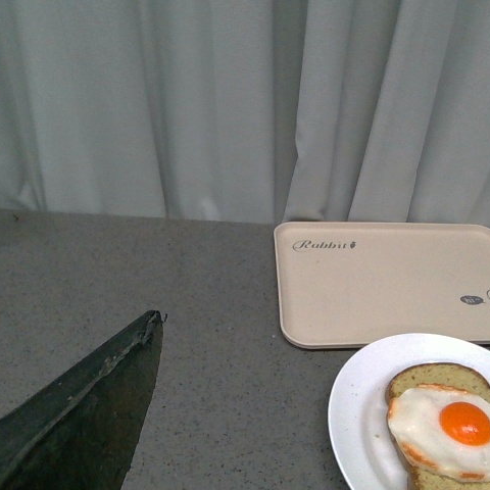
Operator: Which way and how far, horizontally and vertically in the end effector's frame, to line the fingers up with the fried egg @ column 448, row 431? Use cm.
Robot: Right 11.9 centimeters and down 22.6 centimeters.
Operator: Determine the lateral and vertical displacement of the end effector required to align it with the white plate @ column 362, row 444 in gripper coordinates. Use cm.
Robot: Right 5.2 centimeters and down 25.1 centimeters.
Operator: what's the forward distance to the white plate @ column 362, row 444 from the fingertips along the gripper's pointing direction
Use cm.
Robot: About 13.9 centimeters.
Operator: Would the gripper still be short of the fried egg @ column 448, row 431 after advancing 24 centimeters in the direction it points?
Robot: Nope.
